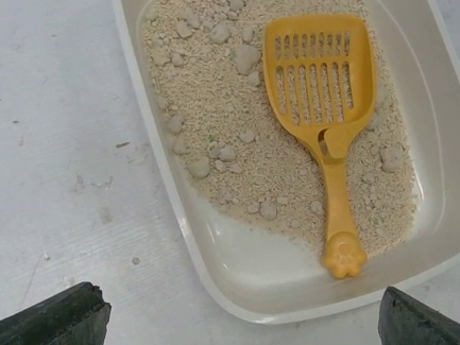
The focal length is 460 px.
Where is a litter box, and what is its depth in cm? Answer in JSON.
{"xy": [265, 277], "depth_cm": 42.8}
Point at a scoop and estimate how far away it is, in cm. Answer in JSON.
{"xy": [318, 49], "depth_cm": 43.7}
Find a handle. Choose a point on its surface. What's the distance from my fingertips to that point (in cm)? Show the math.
Where the fingertips would meet: at (238, 293), depth ≈ 14.9 cm
Handle: at (342, 256), depth ≈ 41.8 cm
Forward = object depth - fingertip depth = 41.8 - 14.9 = 26.9 cm
Right of the fingertips ≈ 8.5 cm
Down from the fingertips ≈ -0.3 cm
Total distance = √(forward² + right² + down²) = √(26.9² + 8.5² + (-0.3)²) = 28.2 cm
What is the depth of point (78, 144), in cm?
42.5
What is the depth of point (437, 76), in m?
0.428
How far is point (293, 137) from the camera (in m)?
0.438
